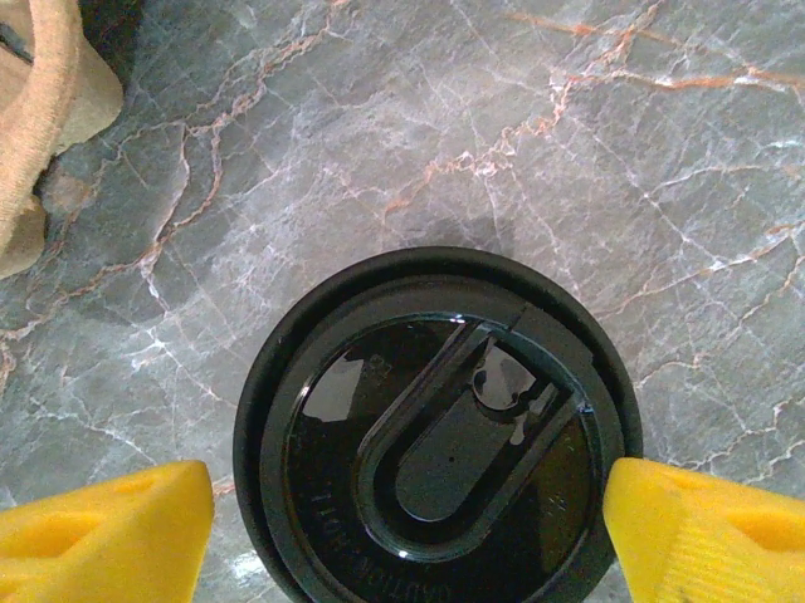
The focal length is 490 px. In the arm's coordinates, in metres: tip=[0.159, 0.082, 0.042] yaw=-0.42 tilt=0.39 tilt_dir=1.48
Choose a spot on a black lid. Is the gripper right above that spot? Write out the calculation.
Black lid: pixel (437, 411)
Going straight down, the gripper lands at: (414, 463)
Error right in the picture: about 0.005 m
Error up in the picture: about 0.012 m
Picture right, in the arm's axes = (cos(yaw), sin(yaw)) = (cos(-0.42), sin(-0.42)) = (0.913, -0.408)
Picture up, in the arm's axes = (-sin(yaw), cos(yaw)) = (0.408, 0.913)
Move = error right * picture right + error up * picture up = 0.005 * (0.913, -0.408) + 0.012 * (0.408, 0.913) = (0.009, 0.009) m
Goal = tip + move = (0.159, 0.082) + (0.009, 0.009) = (0.168, 0.091) m
Length of the move = sqrt(0.009^2 + 0.009^2) = 0.013 m
Lined up (within 0.02 m)? 0.013 < 0.02, so yes
